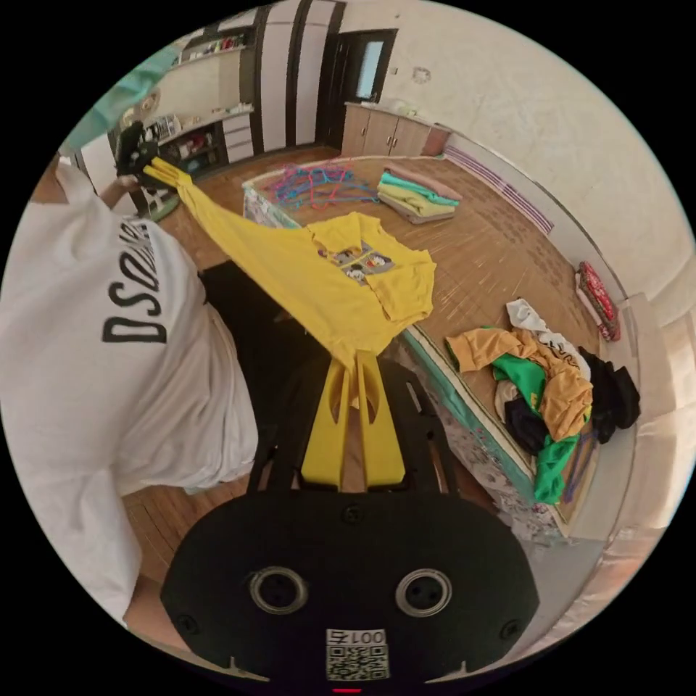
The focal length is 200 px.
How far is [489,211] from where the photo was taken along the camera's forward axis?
95.7 centimetres

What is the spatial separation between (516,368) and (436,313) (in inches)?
11.14

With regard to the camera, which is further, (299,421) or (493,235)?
(493,235)

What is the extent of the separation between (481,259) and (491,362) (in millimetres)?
497

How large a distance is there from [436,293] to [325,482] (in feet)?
2.041

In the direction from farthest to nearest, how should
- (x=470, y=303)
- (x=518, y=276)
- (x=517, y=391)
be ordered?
(x=518, y=276)
(x=470, y=303)
(x=517, y=391)

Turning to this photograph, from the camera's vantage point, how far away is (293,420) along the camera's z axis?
0.249 ft

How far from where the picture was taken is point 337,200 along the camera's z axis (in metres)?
0.685

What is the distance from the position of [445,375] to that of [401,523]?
20.04 inches

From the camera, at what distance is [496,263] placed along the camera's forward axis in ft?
2.364

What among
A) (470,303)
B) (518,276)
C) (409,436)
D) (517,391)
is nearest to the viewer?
(409,436)

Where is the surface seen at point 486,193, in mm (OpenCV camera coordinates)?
(1149, -1335, 1128)

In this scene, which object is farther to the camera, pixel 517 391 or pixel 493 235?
pixel 493 235

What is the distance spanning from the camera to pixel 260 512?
0.141 ft

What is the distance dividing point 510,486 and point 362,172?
5.213 ft

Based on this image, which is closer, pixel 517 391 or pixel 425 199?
pixel 517 391

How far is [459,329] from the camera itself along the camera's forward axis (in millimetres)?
540

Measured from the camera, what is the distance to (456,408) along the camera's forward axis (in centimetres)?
50.6

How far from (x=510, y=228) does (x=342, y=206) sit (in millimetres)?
1151

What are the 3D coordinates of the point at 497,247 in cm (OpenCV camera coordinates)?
(75.5, -54.0, 78.1)

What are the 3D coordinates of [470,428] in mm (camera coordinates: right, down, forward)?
(355, 212, 505)

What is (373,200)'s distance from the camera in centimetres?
72.4

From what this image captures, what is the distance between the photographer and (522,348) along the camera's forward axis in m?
0.481
